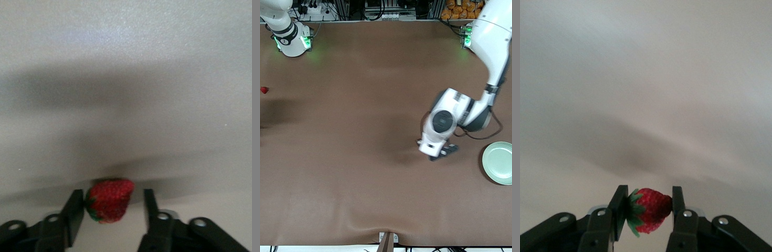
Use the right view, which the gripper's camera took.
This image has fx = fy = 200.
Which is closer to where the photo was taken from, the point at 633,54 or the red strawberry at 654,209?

The nearer one is the red strawberry at 654,209.

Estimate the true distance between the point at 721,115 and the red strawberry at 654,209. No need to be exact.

The distance is about 10 centimeters.

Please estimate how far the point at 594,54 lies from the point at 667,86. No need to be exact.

Estimated: 7 centimeters.

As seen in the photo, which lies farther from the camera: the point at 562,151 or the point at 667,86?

That's the point at 562,151.

